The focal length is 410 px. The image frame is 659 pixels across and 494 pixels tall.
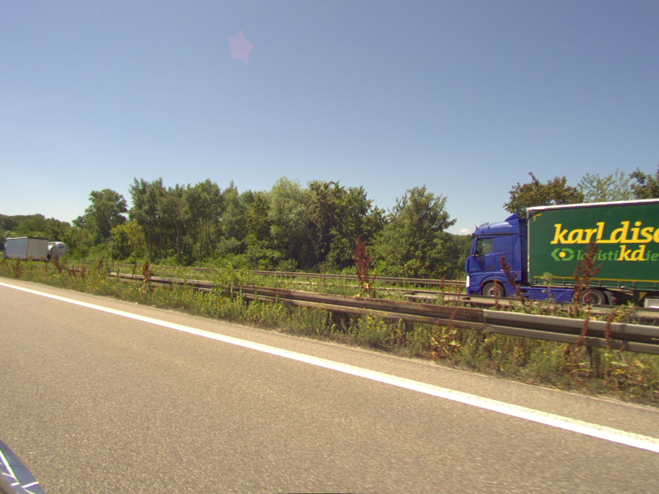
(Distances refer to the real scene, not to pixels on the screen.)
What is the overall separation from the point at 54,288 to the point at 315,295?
16.9 meters

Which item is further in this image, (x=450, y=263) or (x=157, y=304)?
(x=450, y=263)

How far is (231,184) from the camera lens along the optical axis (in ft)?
218

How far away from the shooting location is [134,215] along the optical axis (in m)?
62.5

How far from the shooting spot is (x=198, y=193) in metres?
56.2

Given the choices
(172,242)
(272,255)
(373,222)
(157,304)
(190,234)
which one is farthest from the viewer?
(172,242)

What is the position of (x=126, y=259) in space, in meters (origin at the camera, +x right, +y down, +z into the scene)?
(-36.13, 2.15, 72.53)

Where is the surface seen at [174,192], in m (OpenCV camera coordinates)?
(-24.81, -8.44, 65.34)

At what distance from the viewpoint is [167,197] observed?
5812cm

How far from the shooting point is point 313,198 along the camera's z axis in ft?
146

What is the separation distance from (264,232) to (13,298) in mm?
32995

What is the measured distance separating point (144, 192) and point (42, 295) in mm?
54278

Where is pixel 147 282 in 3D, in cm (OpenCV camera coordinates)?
(-571, 108, 1278)

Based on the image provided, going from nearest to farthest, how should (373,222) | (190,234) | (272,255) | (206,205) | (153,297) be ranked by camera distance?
(153,297) < (373,222) < (272,255) < (206,205) < (190,234)

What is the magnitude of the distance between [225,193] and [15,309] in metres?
53.5

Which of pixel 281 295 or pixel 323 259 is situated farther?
pixel 323 259

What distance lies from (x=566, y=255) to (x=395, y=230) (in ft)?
74.7

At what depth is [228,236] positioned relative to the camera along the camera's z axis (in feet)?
181

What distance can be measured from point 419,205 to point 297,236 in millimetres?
14701

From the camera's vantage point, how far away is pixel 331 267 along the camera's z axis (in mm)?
39261

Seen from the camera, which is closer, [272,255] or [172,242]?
[272,255]

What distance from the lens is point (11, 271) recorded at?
87.4 feet

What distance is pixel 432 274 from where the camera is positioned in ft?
110
